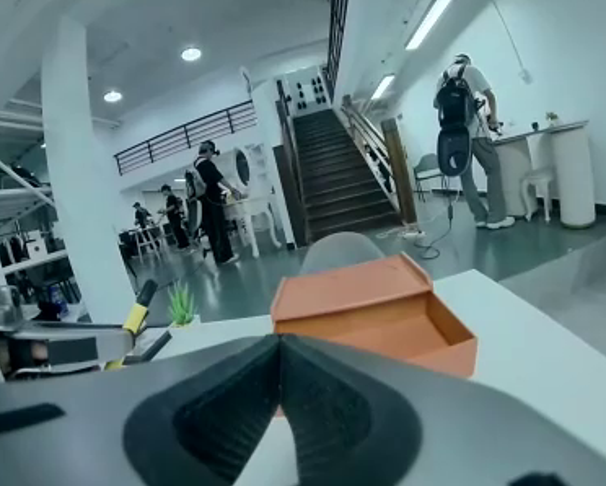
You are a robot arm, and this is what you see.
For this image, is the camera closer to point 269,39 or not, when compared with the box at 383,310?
no
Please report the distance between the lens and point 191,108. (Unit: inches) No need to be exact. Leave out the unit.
239
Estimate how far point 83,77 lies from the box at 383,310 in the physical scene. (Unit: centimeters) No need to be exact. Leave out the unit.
222
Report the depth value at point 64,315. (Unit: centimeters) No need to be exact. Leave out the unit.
122
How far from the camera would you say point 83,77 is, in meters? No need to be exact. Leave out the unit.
1.12
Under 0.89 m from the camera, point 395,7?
no
